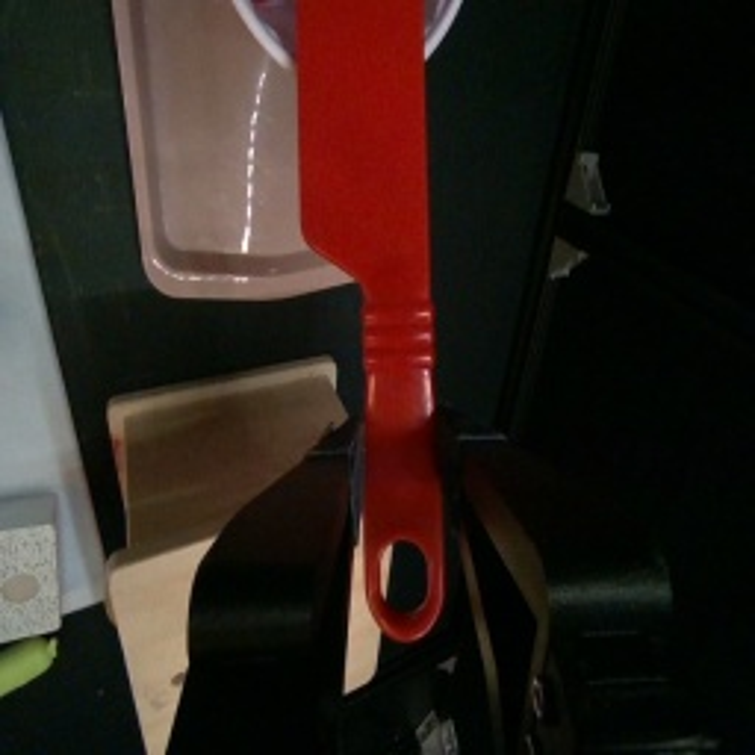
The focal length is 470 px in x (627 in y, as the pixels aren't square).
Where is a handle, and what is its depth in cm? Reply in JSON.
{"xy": [402, 482], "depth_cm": 13.1}
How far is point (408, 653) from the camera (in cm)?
55.6
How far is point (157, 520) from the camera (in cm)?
22.8
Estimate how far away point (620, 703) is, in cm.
6.6
